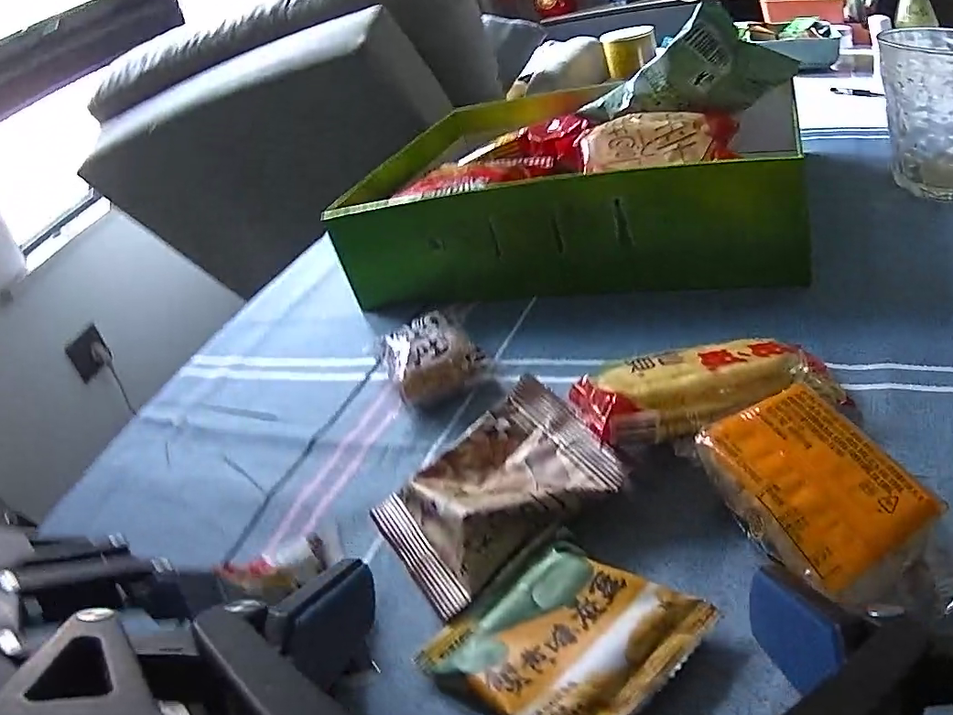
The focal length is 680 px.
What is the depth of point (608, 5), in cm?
222.7
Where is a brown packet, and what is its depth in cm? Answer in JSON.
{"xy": [521, 471], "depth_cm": 24.6}
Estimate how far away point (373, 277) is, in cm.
39.9
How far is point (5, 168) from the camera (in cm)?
92.5
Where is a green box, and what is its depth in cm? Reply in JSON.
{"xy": [730, 222], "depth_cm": 31.4}
